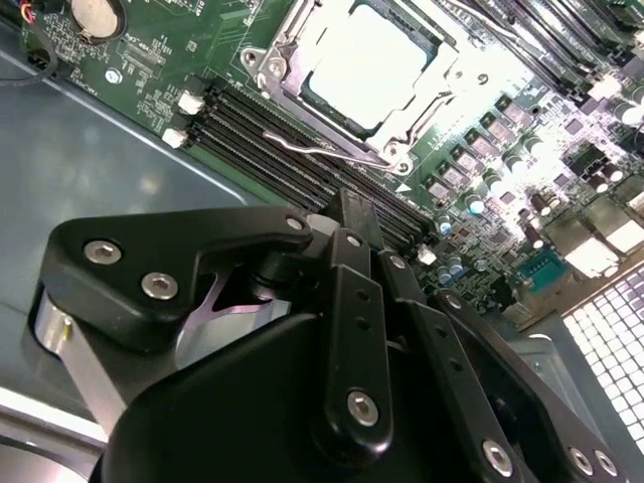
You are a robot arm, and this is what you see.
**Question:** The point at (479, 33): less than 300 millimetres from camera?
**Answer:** yes

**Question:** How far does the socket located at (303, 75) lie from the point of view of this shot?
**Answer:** 185 millimetres

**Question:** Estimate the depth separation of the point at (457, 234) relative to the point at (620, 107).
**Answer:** 49 millimetres

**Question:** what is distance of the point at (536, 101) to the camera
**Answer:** 192 millimetres

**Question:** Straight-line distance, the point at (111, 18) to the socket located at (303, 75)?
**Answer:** 90 millimetres

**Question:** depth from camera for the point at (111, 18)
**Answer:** 177 millimetres

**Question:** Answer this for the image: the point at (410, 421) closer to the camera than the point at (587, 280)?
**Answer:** yes

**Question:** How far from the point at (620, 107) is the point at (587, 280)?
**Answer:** 91 millimetres

